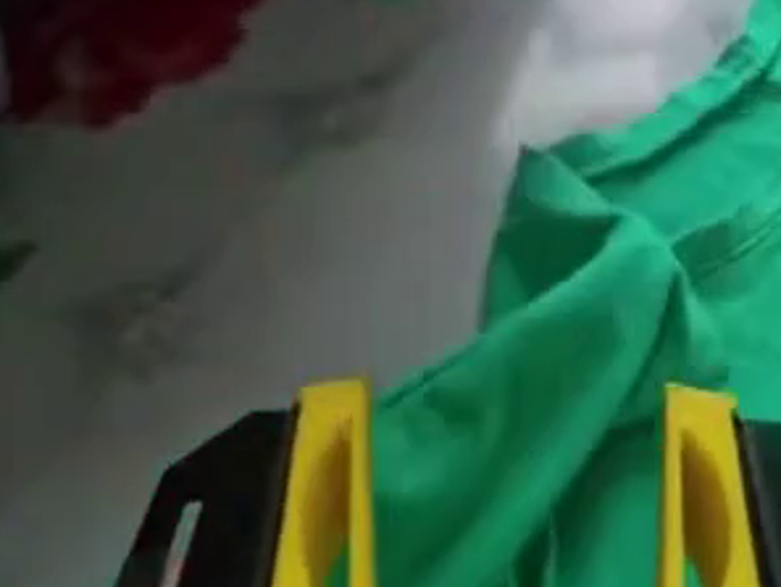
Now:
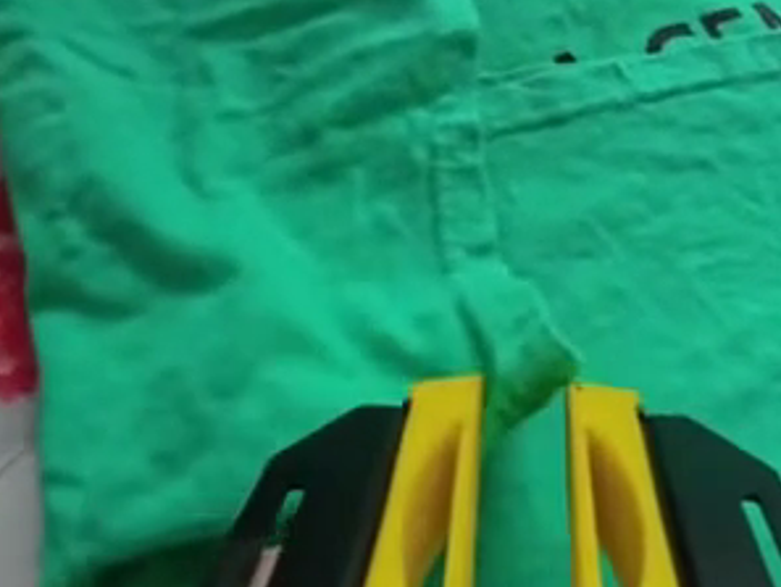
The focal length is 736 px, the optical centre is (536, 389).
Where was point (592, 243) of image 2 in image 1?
out of view
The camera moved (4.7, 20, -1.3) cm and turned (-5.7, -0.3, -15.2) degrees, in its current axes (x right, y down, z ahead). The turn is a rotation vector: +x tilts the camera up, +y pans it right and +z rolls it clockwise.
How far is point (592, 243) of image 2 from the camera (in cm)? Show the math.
In image 1: out of view, so can't triangulate
Estimated depth ≈ 24.7 cm
